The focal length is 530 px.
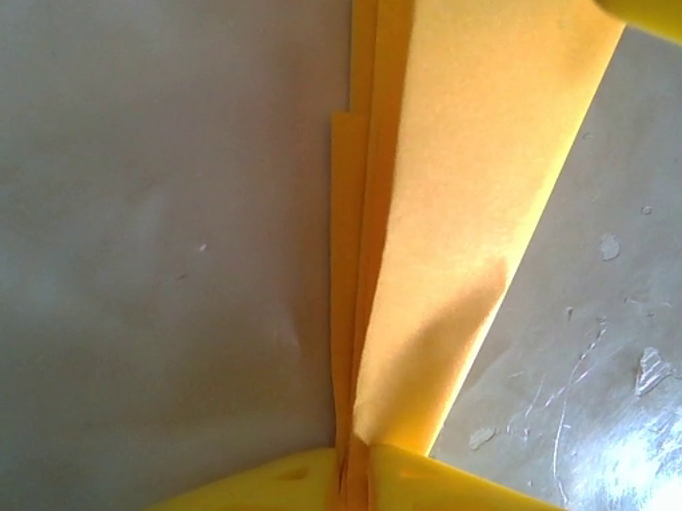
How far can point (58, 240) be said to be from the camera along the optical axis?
0.066m

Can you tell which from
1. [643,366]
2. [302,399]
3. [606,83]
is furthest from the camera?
[643,366]

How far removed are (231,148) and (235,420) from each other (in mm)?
41

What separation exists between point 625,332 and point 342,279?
0.287 ft

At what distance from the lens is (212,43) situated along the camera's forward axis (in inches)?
2.88

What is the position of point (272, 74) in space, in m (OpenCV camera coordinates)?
(-0.010, -0.026, 0.078)

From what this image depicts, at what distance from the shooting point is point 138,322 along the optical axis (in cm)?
7.2

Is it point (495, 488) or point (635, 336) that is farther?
point (635, 336)

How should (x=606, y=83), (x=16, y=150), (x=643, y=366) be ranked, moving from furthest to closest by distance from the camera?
(x=643, y=366) → (x=606, y=83) → (x=16, y=150)

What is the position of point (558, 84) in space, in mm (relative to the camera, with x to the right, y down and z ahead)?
(41, -32, 100)

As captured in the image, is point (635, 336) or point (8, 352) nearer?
point (8, 352)

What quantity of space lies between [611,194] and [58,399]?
11.9cm

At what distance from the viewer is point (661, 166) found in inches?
5.17

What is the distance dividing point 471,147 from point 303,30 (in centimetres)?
3.4

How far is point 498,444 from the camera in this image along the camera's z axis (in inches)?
4.44

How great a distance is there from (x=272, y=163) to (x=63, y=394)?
0.141ft

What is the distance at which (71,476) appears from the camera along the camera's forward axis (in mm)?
70

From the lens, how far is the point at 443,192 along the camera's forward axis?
9.1 cm

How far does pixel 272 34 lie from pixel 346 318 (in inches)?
1.77

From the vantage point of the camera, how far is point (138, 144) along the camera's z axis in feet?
0.229

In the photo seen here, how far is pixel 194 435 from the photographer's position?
0.078 meters

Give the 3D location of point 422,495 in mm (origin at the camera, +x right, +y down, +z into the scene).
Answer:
(11, 33, 70)
